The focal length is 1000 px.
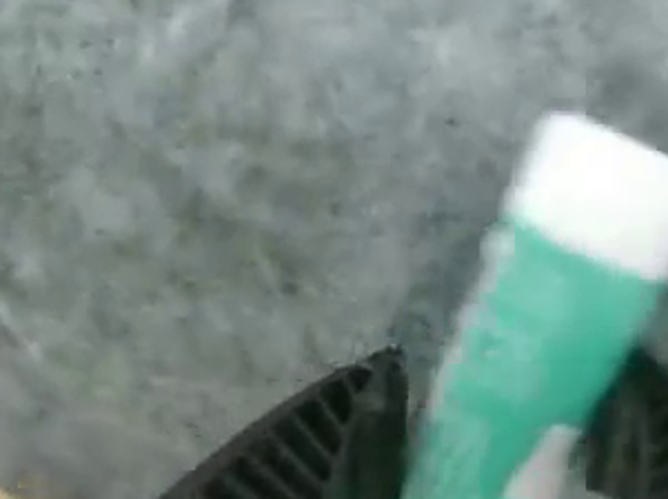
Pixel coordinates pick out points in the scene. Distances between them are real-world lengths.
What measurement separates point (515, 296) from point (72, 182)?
7.0 cm

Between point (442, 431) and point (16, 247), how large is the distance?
6.9cm

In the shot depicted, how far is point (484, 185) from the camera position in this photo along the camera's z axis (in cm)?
12.2

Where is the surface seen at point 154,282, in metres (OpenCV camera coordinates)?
(-0.024, 0.004, 0.143)

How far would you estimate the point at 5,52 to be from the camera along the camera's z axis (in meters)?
0.147

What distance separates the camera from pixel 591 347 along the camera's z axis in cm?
10.4

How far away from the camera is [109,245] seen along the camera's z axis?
0.474 feet

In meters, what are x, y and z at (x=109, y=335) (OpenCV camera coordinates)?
(-0.030, 0.012, 0.146)

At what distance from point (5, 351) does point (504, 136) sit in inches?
3.07

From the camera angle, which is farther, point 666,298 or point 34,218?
point 34,218

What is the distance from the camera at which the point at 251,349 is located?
5.39 inches

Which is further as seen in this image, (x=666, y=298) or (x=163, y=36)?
(x=163, y=36)

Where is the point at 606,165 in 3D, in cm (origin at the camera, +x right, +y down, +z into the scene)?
(2.7, -0.9, 9.8)

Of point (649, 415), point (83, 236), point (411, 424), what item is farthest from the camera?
point (83, 236)

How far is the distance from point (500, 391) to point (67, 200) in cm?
7.0

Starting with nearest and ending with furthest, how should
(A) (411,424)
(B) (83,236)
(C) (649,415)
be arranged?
(C) (649,415) → (A) (411,424) → (B) (83,236)

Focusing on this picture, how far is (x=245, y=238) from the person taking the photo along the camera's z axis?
5.38 inches

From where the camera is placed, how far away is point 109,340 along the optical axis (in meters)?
0.146

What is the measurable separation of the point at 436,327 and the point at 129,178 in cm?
4.8

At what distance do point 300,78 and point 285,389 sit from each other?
41 mm

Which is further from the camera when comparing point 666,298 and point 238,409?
point 238,409

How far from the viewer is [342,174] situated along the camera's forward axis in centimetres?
13.1

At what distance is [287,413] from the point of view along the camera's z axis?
11.4 centimetres
